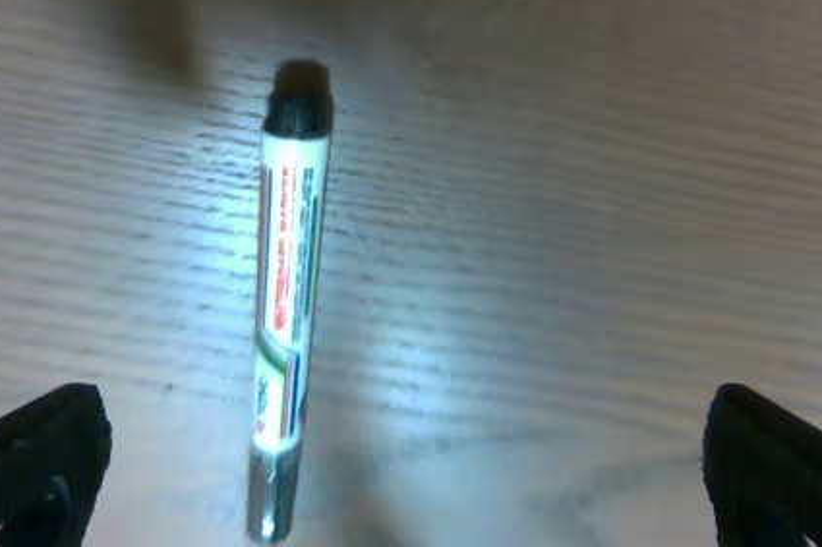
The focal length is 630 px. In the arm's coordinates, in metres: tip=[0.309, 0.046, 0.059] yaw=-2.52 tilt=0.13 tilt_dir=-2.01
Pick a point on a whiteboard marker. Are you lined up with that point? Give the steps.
Whiteboard marker: pixel (293, 171)
Spot straight below the gripper: (357, 220)
Offset right in the picture ≈ -0.015 m
Offset up in the picture ≈ 0.020 m
Picture right, in the arm's axes = (cos(yaw), sin(yaw)) = (cos(-2.52), sin(-2.52)) = (-0.813, -0.582)
Picture up, in the arm's axes = (-sin(yaw), cos(yaw)) = (0.582, -0.813)
Move = offset right × picture right + offset up × picture up = -0.015 × (-0.813, -0.582) + 0.020 × (0.582, -0.813) = (0.024, -0.008) m
Target = tip + move = (0.309, 0.046) + (0.024, -0.008) = (0.333, 0.038) m
Distance to move = √(0.024² + (-0.008)²) = 0.025 m
Lined up (within 0.02 m)? 0.025 ≥ 0.02, so no
